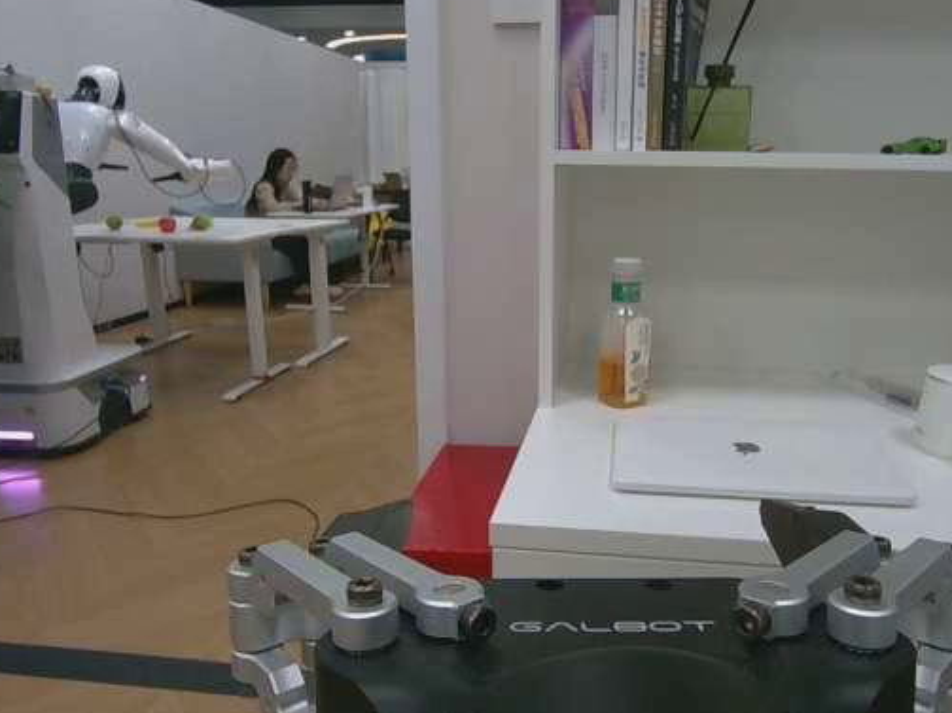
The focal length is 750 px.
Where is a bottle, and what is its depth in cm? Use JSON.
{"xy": [625, 328], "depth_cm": 99.3}
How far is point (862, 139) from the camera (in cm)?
111.6
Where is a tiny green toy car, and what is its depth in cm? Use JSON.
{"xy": [928, 144], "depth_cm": 98.4}
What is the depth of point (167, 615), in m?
1.806
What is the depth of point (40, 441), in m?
2.693
